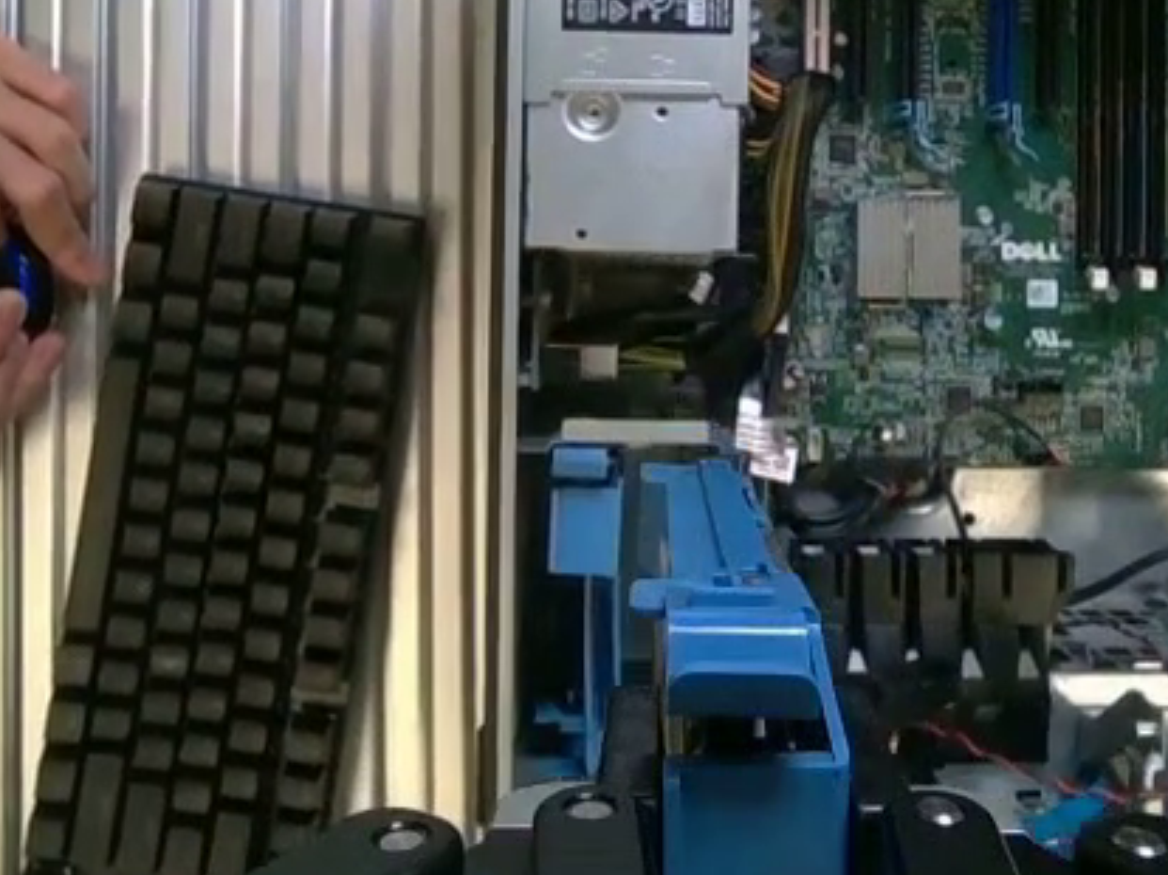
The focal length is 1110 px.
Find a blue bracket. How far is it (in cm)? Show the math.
Pixel: (754, 814)
Edges: (663, 720), (837, 701)
Size in the image = sqrt((837 - 663)^2 + (720 - 701)^2) = 175 px
Physical size: about 1.8 cm
Depth = focal length * physical size / size in the image = 1110 * 1.8 / 175 = 11.4 cm
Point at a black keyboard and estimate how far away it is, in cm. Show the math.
Pixel: (246, 413)
Edges: (77, 562), (361, 608)
Size in the image = sqrt((361 - 77)^2 + (608 - 562)^2) = 288 px
Physical size: about 11.8 cm
Depth = focal length * physical size / size in the image = 1110 * 11.8 / 288 = 45.5 cm
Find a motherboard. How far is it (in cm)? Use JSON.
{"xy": [1138, 196], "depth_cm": 47.7}
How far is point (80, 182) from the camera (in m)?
0.464
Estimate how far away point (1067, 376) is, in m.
0.477
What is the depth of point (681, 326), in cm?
40.1
